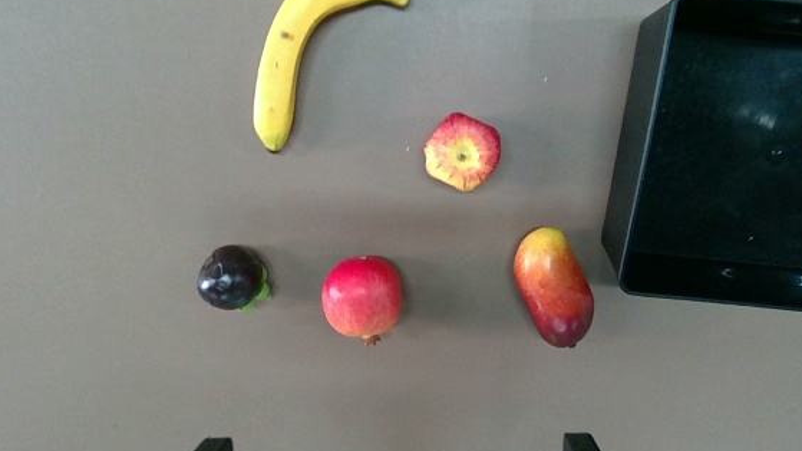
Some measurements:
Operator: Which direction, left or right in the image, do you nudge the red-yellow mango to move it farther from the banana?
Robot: right
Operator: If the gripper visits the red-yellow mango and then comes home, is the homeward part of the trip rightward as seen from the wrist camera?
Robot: no
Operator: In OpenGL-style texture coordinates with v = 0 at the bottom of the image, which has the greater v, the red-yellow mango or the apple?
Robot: the apple
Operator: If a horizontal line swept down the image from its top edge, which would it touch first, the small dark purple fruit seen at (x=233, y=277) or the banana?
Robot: the banana
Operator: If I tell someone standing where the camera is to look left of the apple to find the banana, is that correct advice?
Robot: yes
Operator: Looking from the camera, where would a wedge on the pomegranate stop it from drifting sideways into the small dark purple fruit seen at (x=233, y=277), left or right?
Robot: left
